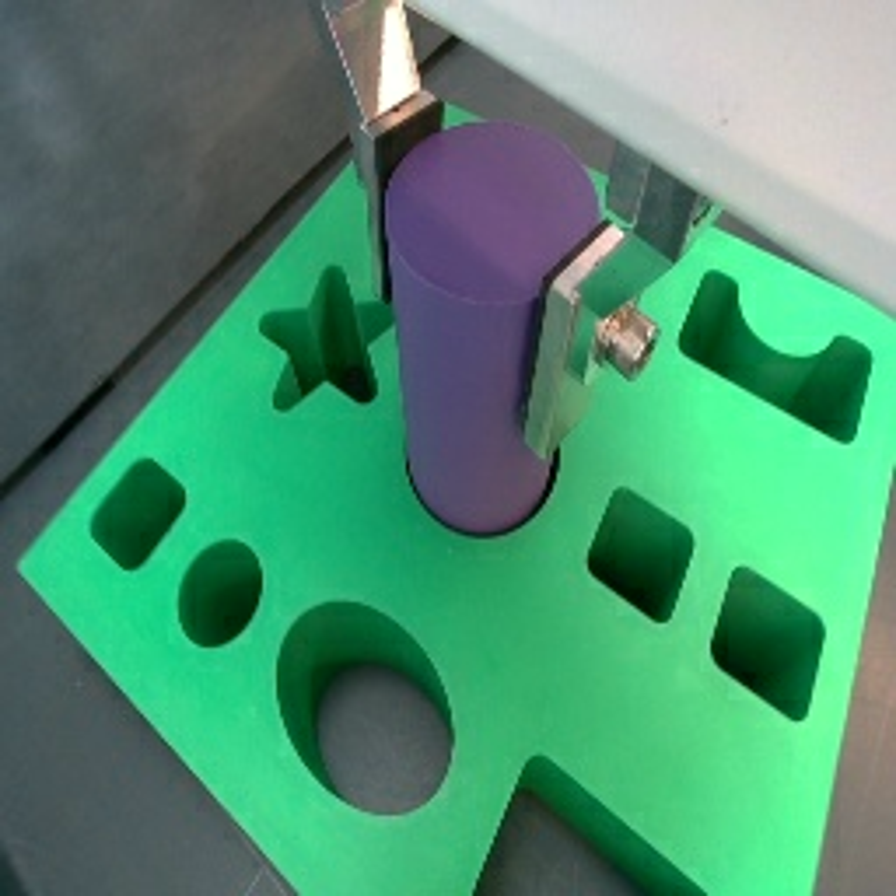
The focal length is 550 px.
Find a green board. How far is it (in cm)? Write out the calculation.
Pixel: (211, 491)
Edge pixels: (78, 492), (863, 613)
Size in the image = sqrt((863 - 78)^2 + (613 - 492)^2) = 794 px
Physical size ≈ 25.1 cm
Depth = focal length * physical size / size in the image = 550 * 25.1 / 794 = 17.4 cm
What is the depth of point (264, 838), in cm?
14.2
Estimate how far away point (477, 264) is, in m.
0.121
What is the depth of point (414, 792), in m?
0.190
